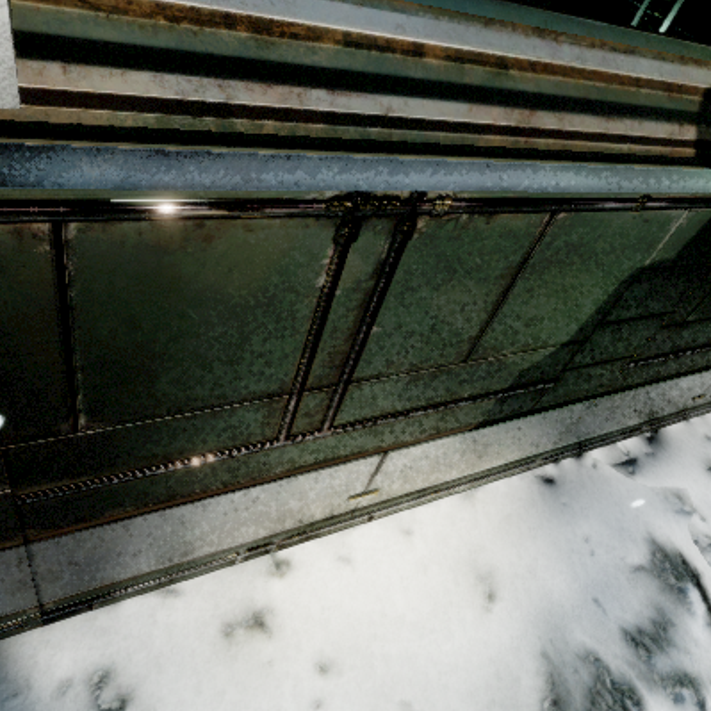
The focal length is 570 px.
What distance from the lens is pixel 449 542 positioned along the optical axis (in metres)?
4.38

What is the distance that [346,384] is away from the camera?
2.67 m

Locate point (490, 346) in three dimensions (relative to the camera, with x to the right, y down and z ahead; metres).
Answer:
(0.71, -0.06, 2.93)

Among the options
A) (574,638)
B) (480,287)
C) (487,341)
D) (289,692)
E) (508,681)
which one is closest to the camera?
(480,287)

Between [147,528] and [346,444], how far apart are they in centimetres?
105

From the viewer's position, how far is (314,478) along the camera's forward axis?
131 inches

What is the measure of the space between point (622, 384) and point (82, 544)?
11.7ft

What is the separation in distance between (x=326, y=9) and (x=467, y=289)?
123 centimetres

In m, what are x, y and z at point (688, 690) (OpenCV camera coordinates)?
(2.25, 2.21, 4.00)

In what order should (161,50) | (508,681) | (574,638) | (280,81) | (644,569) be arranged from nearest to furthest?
(161,50), (280,81), (508,681), (574,638), (644,569)

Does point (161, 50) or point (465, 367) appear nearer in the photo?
point (161, 50)

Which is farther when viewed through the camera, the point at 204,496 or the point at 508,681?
the point at 508,681

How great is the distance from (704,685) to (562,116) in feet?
13.1

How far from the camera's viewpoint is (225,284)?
1.88 m

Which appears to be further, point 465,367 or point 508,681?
point 508,681

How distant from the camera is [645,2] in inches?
249

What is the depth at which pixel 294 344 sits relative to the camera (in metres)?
2.28

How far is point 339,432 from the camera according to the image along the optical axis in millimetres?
3016

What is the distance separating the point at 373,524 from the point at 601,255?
8.44 feet

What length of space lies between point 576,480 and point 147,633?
11.4 feet

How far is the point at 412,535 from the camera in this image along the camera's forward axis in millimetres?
4338

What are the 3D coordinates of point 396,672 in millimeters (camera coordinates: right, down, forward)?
(269, 1912, 3773)

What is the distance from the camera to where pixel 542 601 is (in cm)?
429
